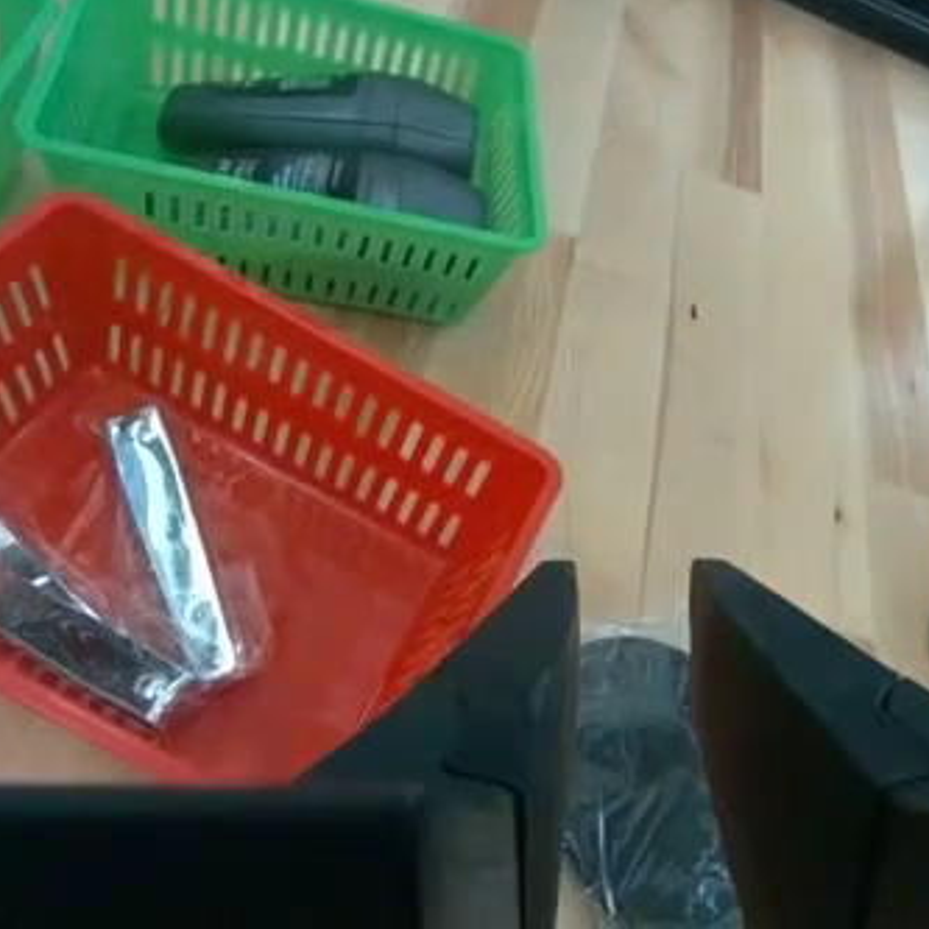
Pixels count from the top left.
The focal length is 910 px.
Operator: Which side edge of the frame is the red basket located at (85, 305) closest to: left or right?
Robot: Left.
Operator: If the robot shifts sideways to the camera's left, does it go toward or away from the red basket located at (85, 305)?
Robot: Toward.
